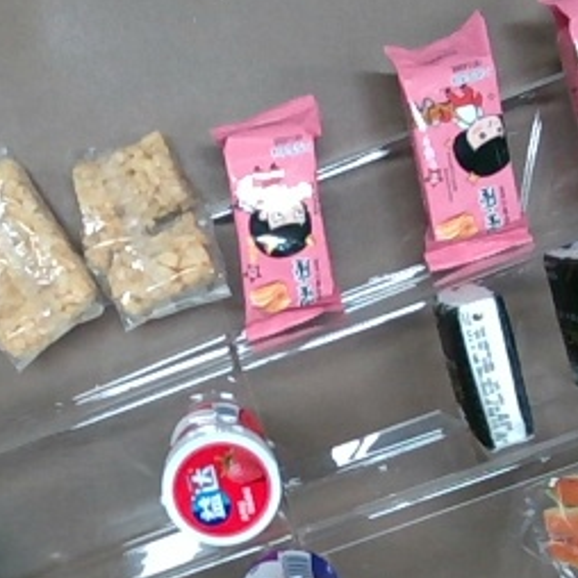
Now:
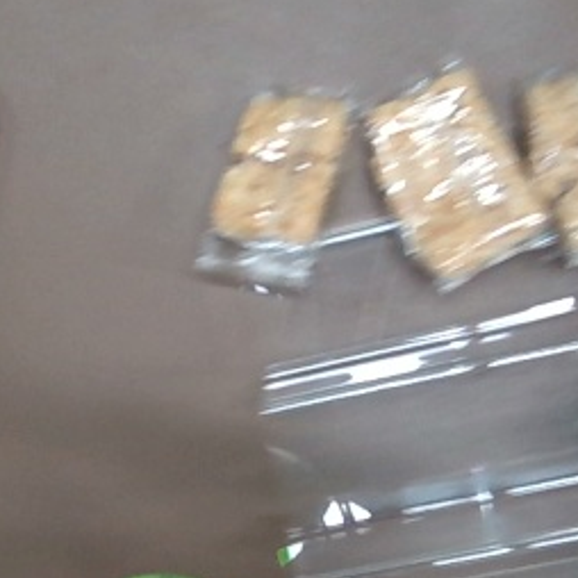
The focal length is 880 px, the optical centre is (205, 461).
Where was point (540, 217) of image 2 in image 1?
[87, 290]
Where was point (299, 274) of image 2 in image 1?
out of view
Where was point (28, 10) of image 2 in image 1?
out of view
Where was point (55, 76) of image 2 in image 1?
out of view
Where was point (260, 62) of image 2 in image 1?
out of view
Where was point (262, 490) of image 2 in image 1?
out of view
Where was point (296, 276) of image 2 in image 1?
out of view
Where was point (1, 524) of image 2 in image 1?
out of view
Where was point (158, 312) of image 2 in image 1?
out of view
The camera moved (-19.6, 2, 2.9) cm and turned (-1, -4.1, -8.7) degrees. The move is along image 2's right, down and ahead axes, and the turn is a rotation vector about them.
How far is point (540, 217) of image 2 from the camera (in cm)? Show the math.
Match in image 1: (87, 290)
Lens distortion: small
Corrected for the turn = (87, 290) rotated by (1, 4.1, 8.7) degrees = (178, 264)
Disparity in x = 178 - 540 = -362 px
Pixels from centre = 178 - 205 = -27 px
Depth = (focal length * move right - pixels from centre * move ahead) / disparity = (880 * (-19.6) - (-27) * 2.9) / (-362) = (-17248 - (-78.3)) / (-362) = -17169.7 / (-362) = 47.4 cm
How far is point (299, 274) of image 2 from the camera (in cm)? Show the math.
Match in image 1: out of view, so can't triangulate
Depth by eye ≈ 49.9 cm
